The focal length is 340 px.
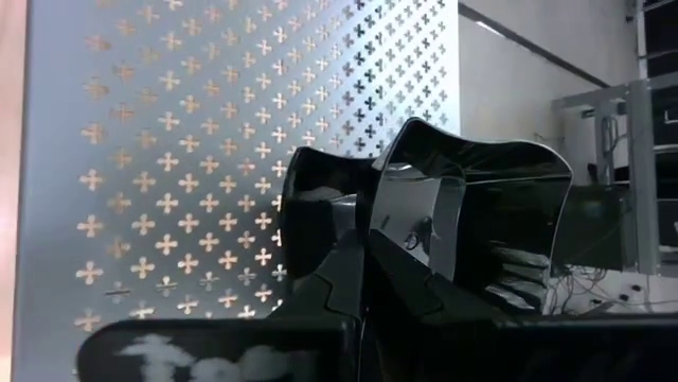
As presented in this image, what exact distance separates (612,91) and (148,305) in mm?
2902

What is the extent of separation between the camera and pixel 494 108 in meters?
1.971

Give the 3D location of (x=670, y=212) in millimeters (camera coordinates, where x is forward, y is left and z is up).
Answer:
(1938, -1888, -123)

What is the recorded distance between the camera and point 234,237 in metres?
0.147

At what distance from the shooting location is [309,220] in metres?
0.161

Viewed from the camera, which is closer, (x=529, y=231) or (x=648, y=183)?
(x=529, y=231)

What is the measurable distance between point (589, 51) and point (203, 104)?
11.523 feet

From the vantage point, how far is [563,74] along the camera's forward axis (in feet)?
8.185

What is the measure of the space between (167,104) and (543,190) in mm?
163

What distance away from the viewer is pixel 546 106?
232.8 cm

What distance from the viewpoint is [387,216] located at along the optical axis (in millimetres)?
151

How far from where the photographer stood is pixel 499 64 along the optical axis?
2.024 metres

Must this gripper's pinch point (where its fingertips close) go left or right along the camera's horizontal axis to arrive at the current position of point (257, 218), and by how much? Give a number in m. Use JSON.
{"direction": "left", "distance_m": 0.046}

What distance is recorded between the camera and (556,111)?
95.09 inches

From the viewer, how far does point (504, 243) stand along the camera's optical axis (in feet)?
0.529

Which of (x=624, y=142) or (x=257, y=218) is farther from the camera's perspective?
(x=624, y=142)

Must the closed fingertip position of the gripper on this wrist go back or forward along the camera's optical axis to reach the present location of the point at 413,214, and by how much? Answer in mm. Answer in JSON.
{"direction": "forward", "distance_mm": 50}

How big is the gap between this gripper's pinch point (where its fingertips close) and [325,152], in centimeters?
7.8

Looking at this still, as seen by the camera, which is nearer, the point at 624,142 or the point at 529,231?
the point at 529,231

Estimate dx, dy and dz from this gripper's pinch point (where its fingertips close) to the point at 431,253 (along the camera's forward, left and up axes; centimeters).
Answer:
(5.6, -3.5, -1.1)

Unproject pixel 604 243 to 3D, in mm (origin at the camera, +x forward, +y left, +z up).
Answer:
(1950, -1526, -299)

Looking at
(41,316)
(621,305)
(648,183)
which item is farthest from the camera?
(621,305)

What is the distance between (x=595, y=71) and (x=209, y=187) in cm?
360.3

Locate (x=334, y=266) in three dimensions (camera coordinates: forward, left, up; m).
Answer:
(0.078, 0.001, -0.017)

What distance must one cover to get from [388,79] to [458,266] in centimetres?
11.2

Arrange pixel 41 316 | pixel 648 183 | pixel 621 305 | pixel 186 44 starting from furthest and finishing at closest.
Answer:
pixel 621 305 > pixel 648 183 > pixel 186 44 > pixel 41 316
